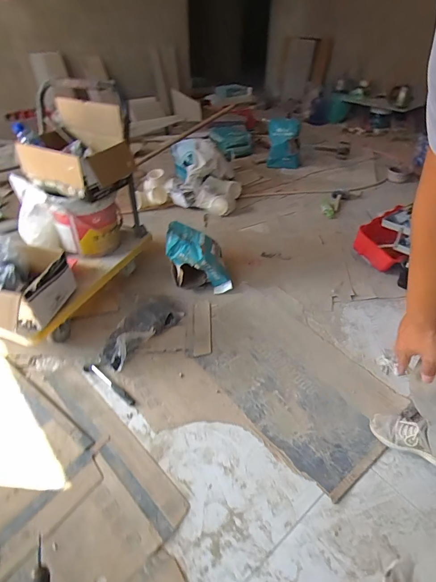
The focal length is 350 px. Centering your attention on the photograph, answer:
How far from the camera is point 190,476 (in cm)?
104.1

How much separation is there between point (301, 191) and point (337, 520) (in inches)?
82.02

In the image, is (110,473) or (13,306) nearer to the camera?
(110,473)

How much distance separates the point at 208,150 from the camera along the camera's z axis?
7.139 ft

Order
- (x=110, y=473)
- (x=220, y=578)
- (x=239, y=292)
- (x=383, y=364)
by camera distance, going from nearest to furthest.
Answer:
1. (x=220, y=578)
2. (x=110, y=473)
3. (x=383, y=364)
4. (x=239, y=292)

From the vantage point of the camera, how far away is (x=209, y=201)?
7.161 ft

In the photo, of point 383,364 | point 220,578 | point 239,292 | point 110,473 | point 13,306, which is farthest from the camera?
point 239,292

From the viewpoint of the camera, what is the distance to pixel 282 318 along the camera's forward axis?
5.040 ft

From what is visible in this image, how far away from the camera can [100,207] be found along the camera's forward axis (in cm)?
144.3

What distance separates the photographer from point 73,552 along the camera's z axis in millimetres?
893

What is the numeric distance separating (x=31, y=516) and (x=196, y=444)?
487 millimetres

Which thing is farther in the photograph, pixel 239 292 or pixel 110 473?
pixel 239 292

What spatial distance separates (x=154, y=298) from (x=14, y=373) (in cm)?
61.4

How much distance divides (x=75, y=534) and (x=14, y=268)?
0.882 m

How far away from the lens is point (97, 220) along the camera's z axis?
1471mm

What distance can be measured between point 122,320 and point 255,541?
92.8 cm

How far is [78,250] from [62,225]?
0.407ft

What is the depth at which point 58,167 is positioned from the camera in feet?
4.233

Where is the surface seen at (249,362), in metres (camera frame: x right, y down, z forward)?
(0.122, 0.279, 1.357)

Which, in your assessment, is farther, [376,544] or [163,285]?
[163,285]

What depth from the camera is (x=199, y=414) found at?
47.18 inches

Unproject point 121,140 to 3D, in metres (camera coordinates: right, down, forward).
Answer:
(-0.378, -0.591, 1.360)

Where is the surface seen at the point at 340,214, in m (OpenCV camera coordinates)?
(0.799, -0.501, 2.262)
